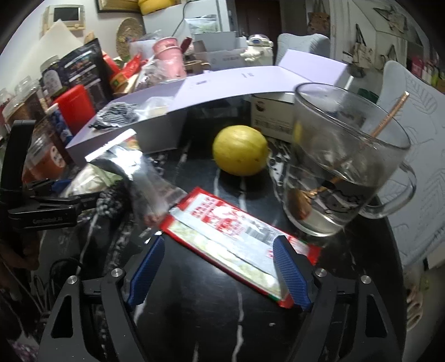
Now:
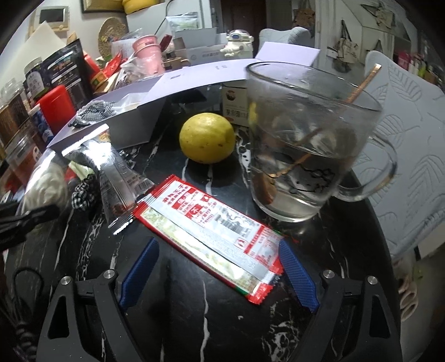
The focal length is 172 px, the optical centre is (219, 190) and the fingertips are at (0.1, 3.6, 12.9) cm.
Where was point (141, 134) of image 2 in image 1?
[168, 141]
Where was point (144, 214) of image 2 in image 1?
[173, 228]
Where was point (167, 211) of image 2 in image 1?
[197, 224]
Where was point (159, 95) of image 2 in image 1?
[189, 103]
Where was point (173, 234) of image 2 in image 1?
[205, 247]
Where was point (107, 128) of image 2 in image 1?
[133, 134]
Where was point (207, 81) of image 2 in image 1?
[237, 91]
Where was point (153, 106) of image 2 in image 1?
[181, 113]
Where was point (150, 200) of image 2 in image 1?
[178, 213]
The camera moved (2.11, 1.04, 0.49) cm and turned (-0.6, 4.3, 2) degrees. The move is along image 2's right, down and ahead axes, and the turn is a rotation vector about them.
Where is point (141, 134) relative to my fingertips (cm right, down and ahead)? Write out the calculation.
Same point in image 1: (168, 141)
Lens distortion: too large to triangulate
Estimated depth ≈ 22.4 cm
Right of the camera ≈ -11.4 cm
Down from the camera ≈ -8.1 cm
Offset = (right, down, depth) − fingertips = (-11.4, -8.1, 22.4) − (0.1, 3.6, 12.9) = (-11.5, -11.7, 9.5) cm
Between the fingers? no
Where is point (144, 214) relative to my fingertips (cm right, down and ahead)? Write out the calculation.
Same point in image 1: (173, 228)
Lens distortion: too large to triangulate
Estimated depth ≈ 14.8 cm
Right of the camera ≈ -6.9 cm
Down from the camera ≈ 2.3 cm
Offset = (right, down, depth) − fingertips = (-6.9, 2.3, 14.8) − (0.1, 3.6, 12.9) = (-7.0, -1.3, 1.9) cm
Between the fingers? no
